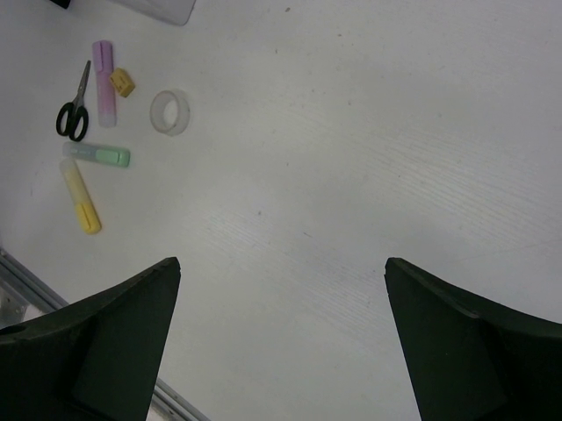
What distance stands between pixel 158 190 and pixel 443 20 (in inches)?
14.85

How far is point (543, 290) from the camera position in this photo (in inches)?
12.07

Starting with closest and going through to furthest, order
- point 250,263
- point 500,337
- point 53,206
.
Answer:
point 500,337 < point 250,263 < point 53,206

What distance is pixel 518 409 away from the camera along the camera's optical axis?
0.224 ft

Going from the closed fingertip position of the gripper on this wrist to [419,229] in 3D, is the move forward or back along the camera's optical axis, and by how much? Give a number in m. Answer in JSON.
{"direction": "forward", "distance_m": 0.194}

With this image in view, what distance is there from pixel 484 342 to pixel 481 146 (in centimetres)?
29.7

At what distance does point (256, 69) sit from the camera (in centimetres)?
40.1

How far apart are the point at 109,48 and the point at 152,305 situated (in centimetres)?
48.1

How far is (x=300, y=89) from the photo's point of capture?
15.08 inches

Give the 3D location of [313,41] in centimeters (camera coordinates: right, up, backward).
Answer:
(3.1, 18.8, -37.7)

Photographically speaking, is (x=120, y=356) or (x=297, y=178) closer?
(x=120, y=356)

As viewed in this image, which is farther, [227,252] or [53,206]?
[53,206]

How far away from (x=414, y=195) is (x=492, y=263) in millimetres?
95

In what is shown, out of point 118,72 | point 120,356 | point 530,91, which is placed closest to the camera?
point 120,356

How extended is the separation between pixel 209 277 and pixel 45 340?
0.369 meters

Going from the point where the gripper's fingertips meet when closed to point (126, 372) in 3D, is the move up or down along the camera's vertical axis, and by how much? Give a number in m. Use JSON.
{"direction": "down", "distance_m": 0.023}

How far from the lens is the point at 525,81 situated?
1.011 feet

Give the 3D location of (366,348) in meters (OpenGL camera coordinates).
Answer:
(0.086, -0.143, -0.363)

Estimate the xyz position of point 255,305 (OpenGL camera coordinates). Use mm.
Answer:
(-36, -110, -408)

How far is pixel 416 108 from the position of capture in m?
0.341

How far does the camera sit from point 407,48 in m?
0.342

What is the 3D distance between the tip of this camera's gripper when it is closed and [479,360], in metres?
0.085

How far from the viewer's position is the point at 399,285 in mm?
132

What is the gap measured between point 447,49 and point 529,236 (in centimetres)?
19.1

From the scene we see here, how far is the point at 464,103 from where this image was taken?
326 mm

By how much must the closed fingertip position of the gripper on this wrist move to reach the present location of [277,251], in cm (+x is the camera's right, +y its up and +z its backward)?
(-0.8, -2.1, -24.8)

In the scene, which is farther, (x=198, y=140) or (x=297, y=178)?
(x=198, y=140)
